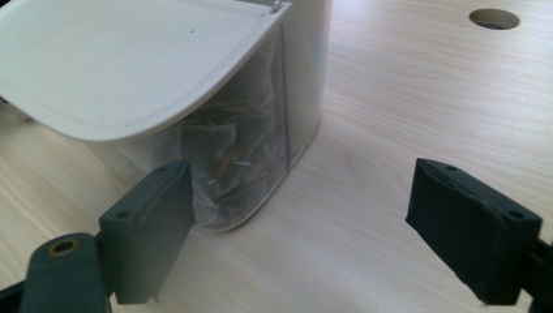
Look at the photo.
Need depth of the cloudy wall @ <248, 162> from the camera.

I'd say 15.5 centimetres.

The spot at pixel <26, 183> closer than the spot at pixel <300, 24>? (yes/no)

no

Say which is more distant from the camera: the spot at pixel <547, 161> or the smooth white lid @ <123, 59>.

The spot at pixel <547, 161>, it's more distant.

